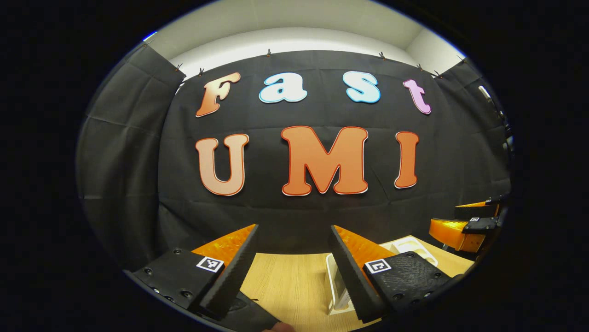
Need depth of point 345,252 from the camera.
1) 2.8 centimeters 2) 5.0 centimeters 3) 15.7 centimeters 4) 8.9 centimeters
4
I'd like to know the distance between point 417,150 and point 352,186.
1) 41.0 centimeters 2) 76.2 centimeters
1
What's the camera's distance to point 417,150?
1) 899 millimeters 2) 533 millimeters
2
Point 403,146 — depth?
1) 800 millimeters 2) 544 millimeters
2
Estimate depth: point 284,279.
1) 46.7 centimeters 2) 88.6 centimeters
1
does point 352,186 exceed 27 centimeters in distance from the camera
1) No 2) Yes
2
